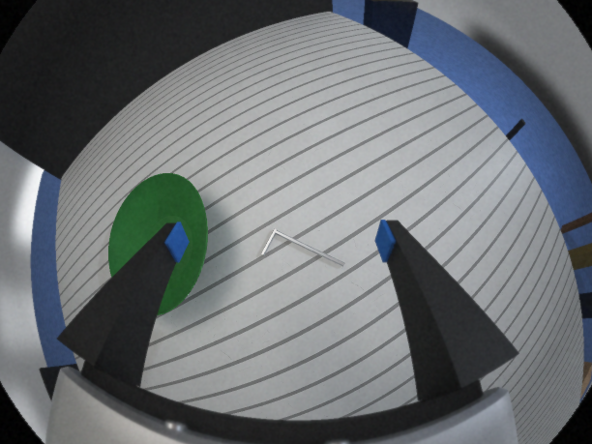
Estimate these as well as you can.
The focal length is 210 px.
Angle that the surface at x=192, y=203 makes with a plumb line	49 degrees
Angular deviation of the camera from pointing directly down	17 degrees
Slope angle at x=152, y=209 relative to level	35 degrees
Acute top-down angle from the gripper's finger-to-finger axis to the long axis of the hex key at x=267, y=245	28 degrees
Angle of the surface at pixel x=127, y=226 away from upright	47 degrees
